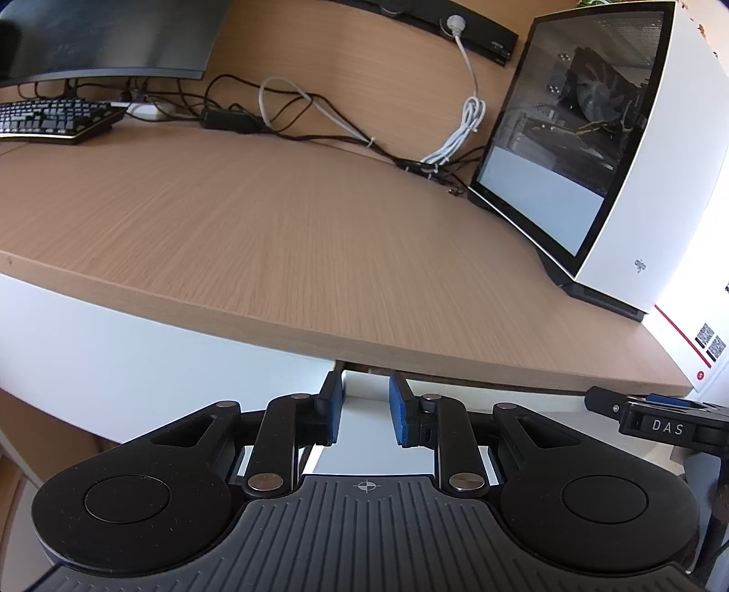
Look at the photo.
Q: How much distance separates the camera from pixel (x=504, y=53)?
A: 61.4 cm.
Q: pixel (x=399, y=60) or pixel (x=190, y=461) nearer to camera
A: Pixel (x=190, y=461).
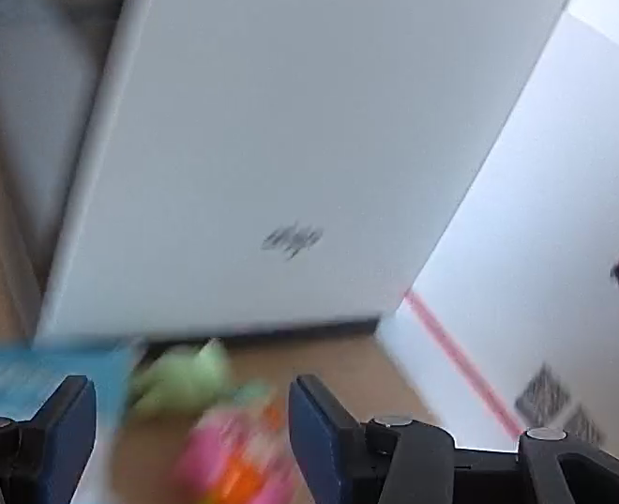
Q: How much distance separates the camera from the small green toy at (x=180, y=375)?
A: 30.3 cm.
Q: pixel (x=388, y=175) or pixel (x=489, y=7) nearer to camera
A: Pixel (x=489, y=7).
